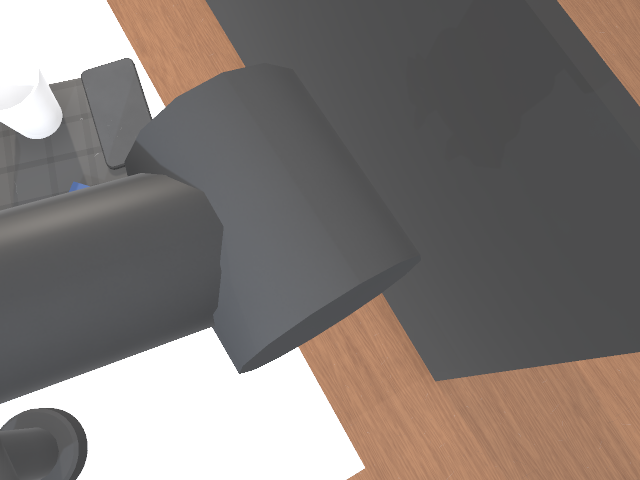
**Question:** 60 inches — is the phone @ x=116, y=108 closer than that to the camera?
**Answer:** yes

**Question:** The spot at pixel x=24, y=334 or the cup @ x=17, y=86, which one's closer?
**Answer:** the spot at pixel x=24, y=334

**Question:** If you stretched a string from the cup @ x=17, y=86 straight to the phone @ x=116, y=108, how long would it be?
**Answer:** 4.9 inches

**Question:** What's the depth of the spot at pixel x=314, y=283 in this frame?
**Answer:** 6.6 inches

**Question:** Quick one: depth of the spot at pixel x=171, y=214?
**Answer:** 6.9 inches

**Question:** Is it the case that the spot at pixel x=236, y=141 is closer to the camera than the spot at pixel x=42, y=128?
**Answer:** yes

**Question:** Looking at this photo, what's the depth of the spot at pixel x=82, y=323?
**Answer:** 6.5 inches

